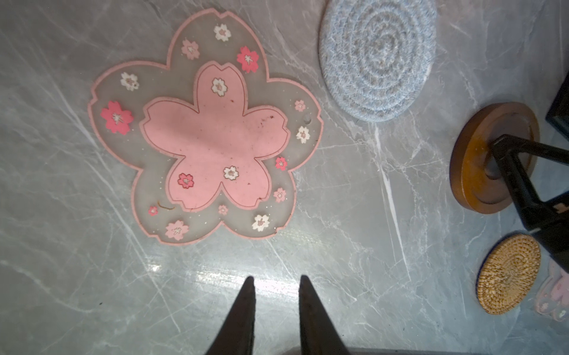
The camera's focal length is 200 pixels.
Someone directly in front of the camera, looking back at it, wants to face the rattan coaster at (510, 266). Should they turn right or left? left
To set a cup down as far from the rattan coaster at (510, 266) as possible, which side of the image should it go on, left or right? left
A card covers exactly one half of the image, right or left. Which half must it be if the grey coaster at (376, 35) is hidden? right
